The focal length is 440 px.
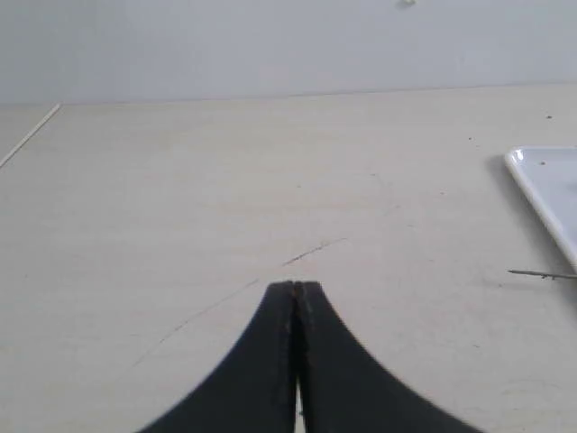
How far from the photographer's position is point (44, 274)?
15.29 inches

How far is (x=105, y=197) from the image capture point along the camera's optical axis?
0.481 meters

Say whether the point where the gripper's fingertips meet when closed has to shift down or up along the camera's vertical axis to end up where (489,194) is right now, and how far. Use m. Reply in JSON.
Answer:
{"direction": "up", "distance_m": 0.034}

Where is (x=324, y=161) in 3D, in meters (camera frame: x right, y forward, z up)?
(0.044, 0.517, 0.040)

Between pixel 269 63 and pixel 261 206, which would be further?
pixel 269 63

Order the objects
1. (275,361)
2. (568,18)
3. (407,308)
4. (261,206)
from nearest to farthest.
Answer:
(275,361), (407,308), (261,206), (568,18)

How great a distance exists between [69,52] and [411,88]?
0.496 m

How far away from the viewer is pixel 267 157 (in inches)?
21.00

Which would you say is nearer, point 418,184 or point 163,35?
point 418,184

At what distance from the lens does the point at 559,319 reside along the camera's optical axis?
32.3 centimetres

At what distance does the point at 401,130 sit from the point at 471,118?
3.88 inches

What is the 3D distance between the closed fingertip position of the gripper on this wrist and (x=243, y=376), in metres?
0.046

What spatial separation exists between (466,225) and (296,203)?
16.3 centimetres

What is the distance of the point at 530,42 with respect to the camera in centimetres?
62.8

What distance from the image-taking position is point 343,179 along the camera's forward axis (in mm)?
485

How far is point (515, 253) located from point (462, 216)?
0.190 feet

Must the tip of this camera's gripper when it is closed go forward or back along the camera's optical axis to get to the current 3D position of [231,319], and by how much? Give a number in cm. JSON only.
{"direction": "forward", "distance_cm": 21.8}

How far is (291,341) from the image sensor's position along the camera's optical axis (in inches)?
3.63

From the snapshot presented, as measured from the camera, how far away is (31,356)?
32.1 centimetres

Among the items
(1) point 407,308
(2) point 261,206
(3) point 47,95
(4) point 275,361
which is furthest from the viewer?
(3) point 47,95

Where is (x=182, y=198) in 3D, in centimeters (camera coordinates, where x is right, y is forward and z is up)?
(-11.1, 47.2, -0.2)

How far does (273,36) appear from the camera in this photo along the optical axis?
24.39 inches

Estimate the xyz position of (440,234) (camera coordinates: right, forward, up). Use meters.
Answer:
(0.140, 0.405, -0.034)

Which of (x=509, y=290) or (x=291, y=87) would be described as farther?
(x=291, y=87)

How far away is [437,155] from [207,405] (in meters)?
0.493

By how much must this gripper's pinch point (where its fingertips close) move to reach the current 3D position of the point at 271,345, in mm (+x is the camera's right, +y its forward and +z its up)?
(-4, -35, 4)

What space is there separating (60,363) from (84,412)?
4.7cm
